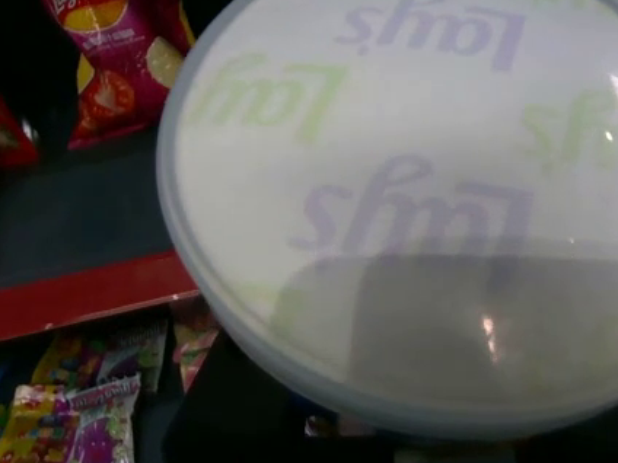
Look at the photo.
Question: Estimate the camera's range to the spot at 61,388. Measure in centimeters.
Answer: That's 77.9 cm.

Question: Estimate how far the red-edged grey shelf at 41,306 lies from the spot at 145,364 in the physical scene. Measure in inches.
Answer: About 16.7 in, straight-line.

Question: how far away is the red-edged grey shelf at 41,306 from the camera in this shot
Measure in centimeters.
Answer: Roughly 38.6 cm.

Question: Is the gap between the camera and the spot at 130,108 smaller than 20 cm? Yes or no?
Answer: No.

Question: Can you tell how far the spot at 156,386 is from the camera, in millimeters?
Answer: Somewhere near 748 mm.

